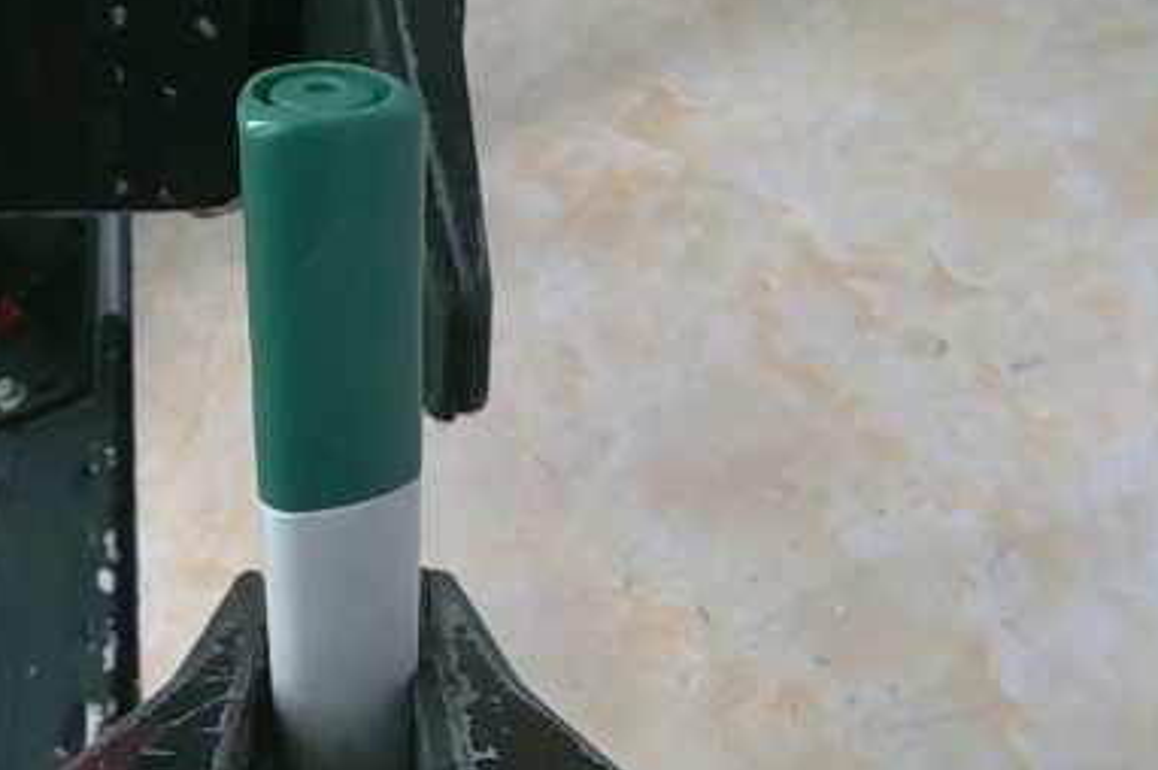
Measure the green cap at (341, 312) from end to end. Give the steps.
Actual span ≈ 3.1 cm
Opposite edges: (328, 63), (351, 502)
Apparent span = √((351 - 328)² + (502 - 63)²) = 440 px
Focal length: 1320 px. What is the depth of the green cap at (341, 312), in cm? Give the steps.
Depth = focal length × actual span / apparent span = 1320 × 3.1 / 440 = 9.3 cm
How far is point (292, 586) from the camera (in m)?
0.102
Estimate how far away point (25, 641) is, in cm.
49.2
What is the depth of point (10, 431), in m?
0.566
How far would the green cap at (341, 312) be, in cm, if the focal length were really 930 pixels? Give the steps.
Depth = focal length × actual span / apparent span = 930 × 3.1 / 440 = 6.6 cm
